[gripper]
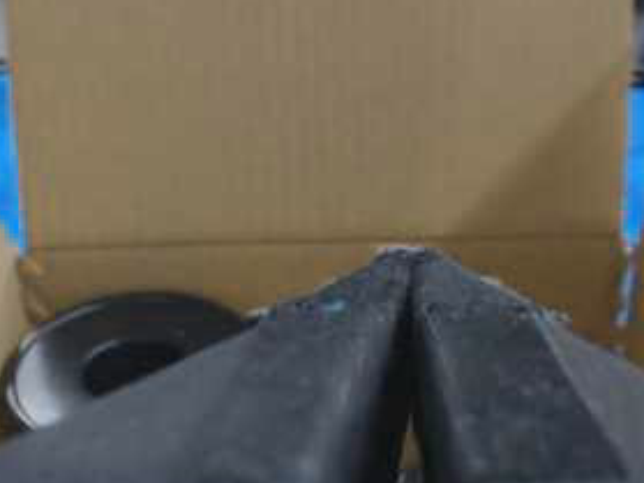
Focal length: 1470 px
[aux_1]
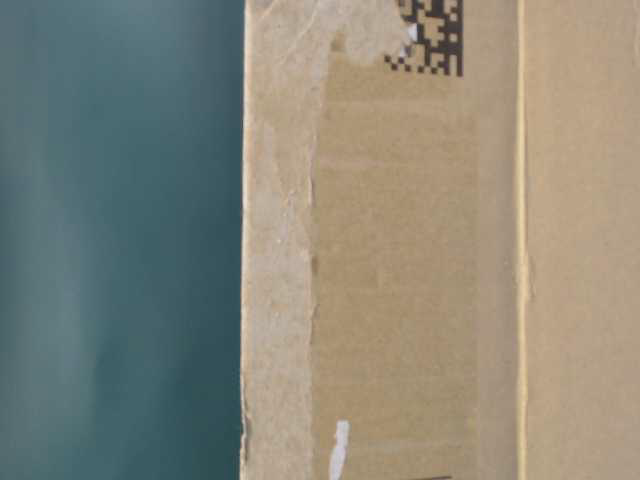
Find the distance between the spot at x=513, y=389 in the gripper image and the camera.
101 mm

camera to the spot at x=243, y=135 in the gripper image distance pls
466 mm

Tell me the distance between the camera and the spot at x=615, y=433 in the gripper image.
89 mm

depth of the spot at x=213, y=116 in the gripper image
462 mm

